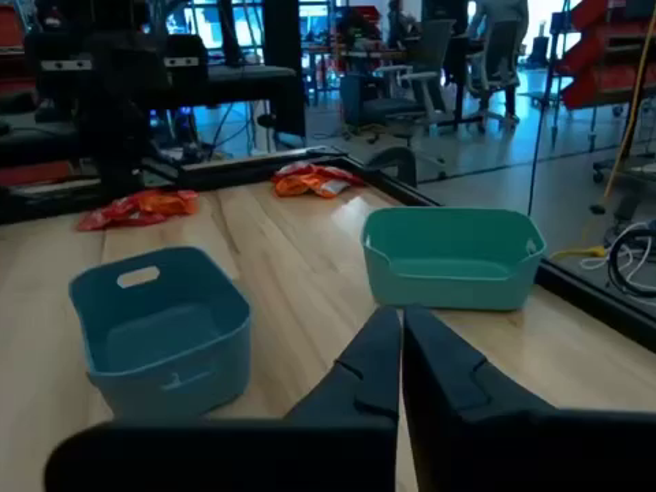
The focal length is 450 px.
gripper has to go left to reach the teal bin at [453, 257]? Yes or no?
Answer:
No.
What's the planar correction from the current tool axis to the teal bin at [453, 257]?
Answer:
Right: 9.9 centimeters / down: 11.3 centimeters.
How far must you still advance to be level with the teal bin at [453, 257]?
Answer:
~33.1 centimeters.
